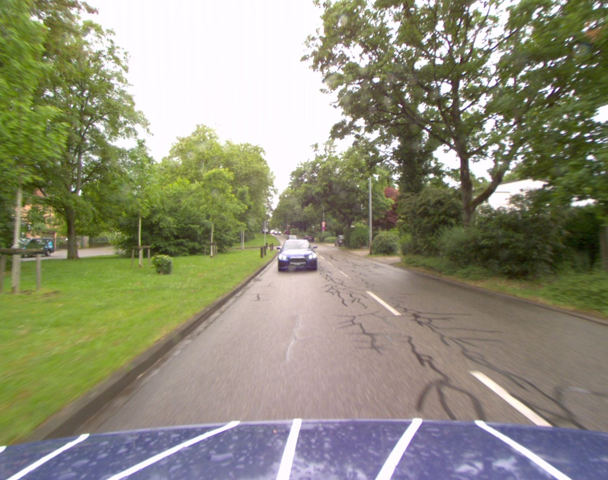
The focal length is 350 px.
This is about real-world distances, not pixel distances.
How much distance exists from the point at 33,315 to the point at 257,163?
42.1 m

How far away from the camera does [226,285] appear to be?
37.2ft

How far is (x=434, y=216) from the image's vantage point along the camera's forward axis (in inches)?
716

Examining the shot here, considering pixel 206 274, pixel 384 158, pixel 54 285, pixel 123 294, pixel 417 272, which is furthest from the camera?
pixel 384 158

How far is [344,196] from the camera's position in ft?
123

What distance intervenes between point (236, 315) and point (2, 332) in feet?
13.3

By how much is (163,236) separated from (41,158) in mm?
21196

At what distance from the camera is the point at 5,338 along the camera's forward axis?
5.27 metres

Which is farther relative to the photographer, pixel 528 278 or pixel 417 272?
pixel 417 272

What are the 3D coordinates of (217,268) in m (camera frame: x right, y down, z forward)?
(-4.04, 1.32, 16.57)

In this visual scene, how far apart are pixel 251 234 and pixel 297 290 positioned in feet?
178

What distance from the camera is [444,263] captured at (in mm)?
16172

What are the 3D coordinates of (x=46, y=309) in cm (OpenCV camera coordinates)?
(-547, 148, 746)

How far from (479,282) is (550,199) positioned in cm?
445

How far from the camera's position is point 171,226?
28564 millimetres

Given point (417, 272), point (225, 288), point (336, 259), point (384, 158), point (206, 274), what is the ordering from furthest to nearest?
point (336, 259), point (384, 158), point (417, 272), point (206, 274), point (225, 288)

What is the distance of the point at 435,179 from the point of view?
23.5m

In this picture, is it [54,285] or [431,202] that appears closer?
[54,285]

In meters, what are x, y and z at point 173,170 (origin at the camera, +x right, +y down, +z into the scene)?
(-17.14, -9.12, 46.43)

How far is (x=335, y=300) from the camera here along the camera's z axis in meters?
9.27

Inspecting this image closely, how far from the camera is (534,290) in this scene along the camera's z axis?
11065mm

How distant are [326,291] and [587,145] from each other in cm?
724

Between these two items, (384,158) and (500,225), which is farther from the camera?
(384,158)
